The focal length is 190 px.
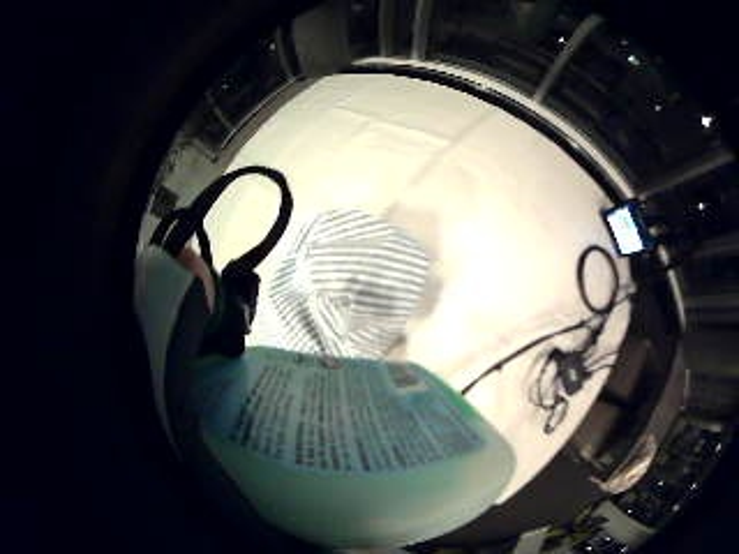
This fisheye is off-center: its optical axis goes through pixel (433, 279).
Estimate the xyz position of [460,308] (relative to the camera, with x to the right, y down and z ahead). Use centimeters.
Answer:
(4.2, 4.5, 28.9)

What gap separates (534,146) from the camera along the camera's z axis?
0.338m

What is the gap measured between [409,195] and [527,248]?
0.739ft

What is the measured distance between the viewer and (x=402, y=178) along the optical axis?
0.311 meters

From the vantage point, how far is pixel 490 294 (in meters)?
0.293

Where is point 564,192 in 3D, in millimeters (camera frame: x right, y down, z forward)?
(290, -192, 323)

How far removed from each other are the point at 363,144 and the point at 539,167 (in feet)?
1.266

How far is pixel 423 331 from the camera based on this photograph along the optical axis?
0.926 ft

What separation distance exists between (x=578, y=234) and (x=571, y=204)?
0.232 feet

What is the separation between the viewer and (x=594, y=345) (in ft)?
0.913

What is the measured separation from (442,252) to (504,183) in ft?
0.620

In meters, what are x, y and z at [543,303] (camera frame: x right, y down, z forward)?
(0.194, 0.043, 0.294)

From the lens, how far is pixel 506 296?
293 millimetres

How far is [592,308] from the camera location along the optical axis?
294 mm

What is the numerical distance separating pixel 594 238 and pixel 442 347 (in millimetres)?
401

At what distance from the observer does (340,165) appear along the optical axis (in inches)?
12.23

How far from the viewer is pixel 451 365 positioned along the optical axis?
27.7cm

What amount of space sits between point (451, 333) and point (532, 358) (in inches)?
6.14
